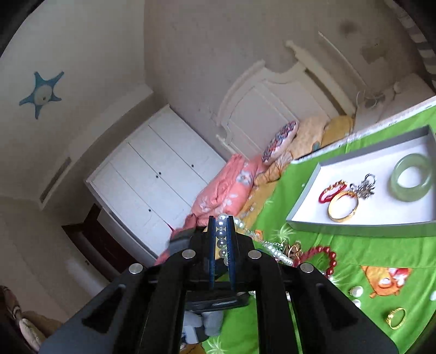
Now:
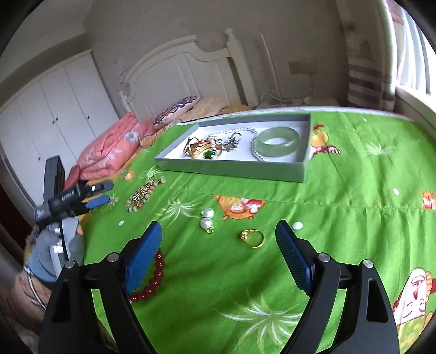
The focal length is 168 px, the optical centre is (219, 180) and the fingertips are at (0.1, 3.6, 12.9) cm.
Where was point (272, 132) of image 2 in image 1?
[402, 164]
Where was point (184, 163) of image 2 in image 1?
[323, 227]
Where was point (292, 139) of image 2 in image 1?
[428, 172]
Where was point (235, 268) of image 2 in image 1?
out of view
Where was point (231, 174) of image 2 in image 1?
[377, 236]
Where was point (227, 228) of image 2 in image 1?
[374, 308]
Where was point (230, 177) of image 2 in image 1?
[375, 238]
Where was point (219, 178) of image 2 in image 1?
[364, 240]
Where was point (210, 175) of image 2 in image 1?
[353, 236]
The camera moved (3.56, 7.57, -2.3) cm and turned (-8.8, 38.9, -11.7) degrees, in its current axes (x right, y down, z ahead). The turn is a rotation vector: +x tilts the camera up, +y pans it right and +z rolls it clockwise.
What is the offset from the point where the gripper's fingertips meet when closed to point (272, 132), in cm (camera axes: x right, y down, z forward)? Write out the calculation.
Match in image 1: (402, 164)
Lens distortion: too large to triangulate
Depth by eye ≈ 29.3 cm
Right of the camera ≈ 9.8 cm
Down from the camera ≈ -8.8 cm
From the fingertips = (right, down, depth) - fingertips = (9.8, -8.8, 29.3) - (0.1, 3.6, 12.9) = (9.7, -12.4, 16.4) cm
Would closing now pinch that exact spot? no
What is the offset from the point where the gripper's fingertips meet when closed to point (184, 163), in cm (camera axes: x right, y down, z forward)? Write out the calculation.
Match in image 1: (323, 227)
Lens distortion: too large to triangulate
Depth by eye ≈ 29.0 cm
Right of the camera = (x - centre x) · depth / focal length = (184 - 219) · 29.0 / 168 = -6.0 cm
Down from the camera = (y - centre y) · depth / focal length = (163 - 180) · 29.0 / 168 = -2.9 cm
From the fingertips = (right, down, depth) - fingertips = (-6.0, -2.9, 29.0) - (0.1, 3.6, 12.9) = (-6.1, -6.5, 16.1) cm
Would closing now pinch that exact spot? no
